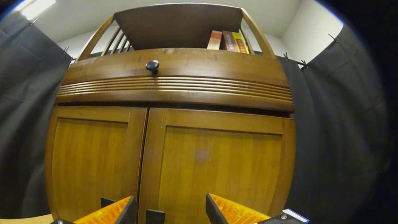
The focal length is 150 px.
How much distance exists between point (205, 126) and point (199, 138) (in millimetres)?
24

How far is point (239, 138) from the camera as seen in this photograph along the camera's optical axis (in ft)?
0.77

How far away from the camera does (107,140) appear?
230mm

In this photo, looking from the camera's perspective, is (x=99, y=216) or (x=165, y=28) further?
(x=165, y=28)

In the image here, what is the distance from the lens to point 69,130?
22.5 centimetres

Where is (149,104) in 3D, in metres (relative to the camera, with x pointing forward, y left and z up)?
(0.263, 0.093, 0.017)

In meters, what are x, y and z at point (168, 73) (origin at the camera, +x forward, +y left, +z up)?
(0.275, 0.057, 0.088)

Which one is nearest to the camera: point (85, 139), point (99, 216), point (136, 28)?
point (99, 216)

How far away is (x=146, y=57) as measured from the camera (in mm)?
293

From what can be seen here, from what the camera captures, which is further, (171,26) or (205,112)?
(171,26)

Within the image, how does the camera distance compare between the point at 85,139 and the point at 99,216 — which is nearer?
the point at 99,216

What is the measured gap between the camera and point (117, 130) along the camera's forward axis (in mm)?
237

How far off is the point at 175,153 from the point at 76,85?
0.30 metres

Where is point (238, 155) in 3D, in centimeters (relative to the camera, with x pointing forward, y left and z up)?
(22.6, -6.8, -7.8)

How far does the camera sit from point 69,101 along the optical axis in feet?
0.78

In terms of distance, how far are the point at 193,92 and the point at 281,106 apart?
0.17 meters

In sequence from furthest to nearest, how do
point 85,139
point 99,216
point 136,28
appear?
1. point 136,28
2. point 85,139
3. point 99,216

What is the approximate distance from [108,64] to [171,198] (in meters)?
0.36

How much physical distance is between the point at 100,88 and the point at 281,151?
0.39 meters

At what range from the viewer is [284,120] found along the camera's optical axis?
0.806 feet

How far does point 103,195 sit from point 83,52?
0.49 metres

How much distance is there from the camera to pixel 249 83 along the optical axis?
0.27m

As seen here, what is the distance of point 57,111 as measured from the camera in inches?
9.09
